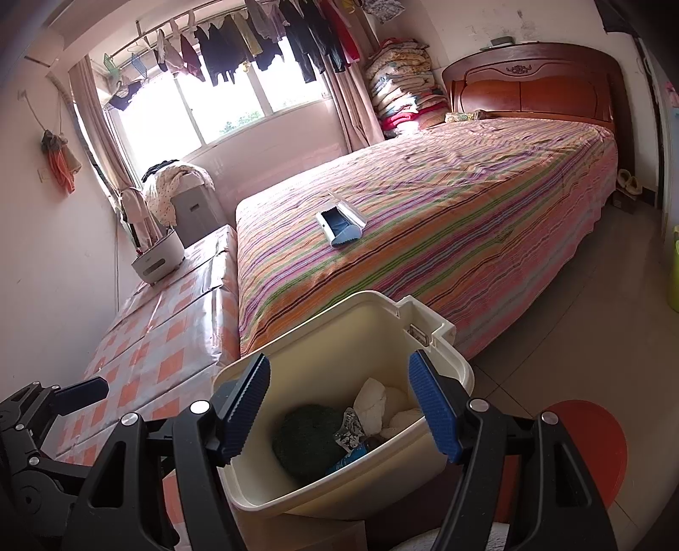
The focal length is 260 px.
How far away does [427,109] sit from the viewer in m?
1.924

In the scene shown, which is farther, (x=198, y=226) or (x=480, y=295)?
(x=198, y=226)

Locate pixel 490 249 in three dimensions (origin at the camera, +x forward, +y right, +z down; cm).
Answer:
(44.8, 29.6, -7.7)

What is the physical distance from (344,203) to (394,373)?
0.308 metres

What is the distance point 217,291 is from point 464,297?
48.3 cm

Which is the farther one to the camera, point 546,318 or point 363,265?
point 546,318

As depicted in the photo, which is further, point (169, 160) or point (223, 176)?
point (223, 176)

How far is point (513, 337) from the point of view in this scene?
619 millimetres

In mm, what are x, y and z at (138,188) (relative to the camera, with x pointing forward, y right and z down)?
(1336, -1413, -703)

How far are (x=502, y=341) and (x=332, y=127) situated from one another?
9.178 ft

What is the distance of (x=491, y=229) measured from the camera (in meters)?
0.433

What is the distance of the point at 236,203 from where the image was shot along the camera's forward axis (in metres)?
2.529

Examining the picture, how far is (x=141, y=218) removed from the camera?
4.432ft

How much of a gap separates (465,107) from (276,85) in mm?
1967

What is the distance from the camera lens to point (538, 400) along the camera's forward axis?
454 mm

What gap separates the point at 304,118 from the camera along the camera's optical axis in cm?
240.7

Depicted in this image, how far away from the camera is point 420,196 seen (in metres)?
0.475

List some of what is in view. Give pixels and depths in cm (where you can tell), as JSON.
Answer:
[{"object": "printed wrapper", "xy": [350, 428], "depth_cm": 27.7}, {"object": "tiled floor", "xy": [565, 322]}, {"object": "cream bin", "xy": [340, 339], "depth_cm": 29.6}]
